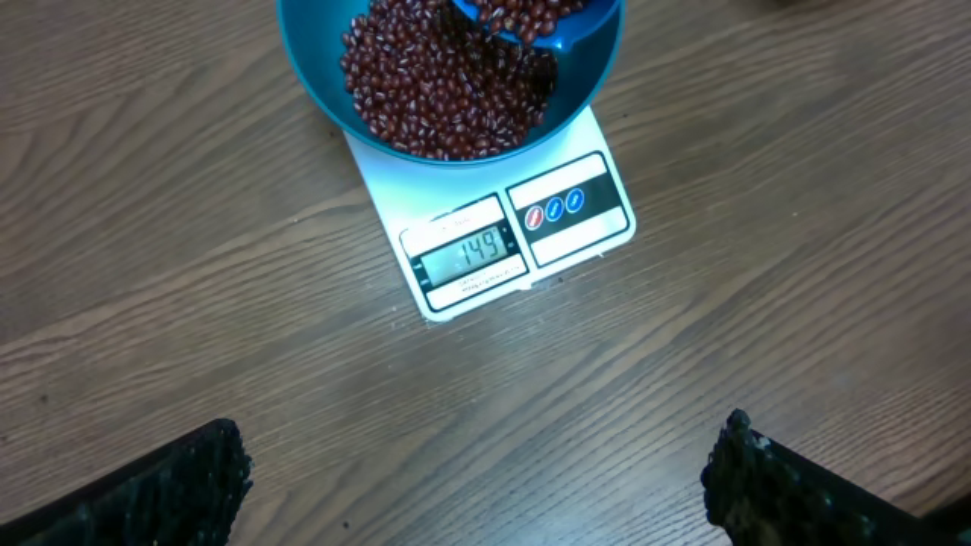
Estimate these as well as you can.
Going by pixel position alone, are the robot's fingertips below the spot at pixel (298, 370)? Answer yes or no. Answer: yes
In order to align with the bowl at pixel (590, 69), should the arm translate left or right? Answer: right
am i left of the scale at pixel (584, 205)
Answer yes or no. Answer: yes
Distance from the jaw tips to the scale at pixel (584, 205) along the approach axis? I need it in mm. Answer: 237 mm
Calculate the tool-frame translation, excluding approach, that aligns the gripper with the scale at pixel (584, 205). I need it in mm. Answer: right by 64 mm; down by 28 mm
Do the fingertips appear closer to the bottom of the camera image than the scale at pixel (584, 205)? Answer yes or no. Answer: yes
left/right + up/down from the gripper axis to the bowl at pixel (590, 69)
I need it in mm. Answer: right by 56 mm; up by 56 mm
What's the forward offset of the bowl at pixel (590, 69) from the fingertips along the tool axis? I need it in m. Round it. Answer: 0.21 m
